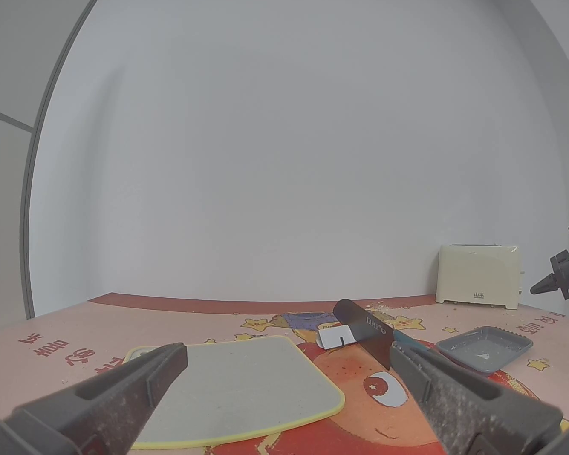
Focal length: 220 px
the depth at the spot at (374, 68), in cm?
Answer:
63.8
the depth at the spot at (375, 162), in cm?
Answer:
62.1
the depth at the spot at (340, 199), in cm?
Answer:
61.1
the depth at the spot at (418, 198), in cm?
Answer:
61.9
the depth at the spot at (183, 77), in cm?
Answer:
62.0
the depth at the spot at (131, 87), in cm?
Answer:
61.7
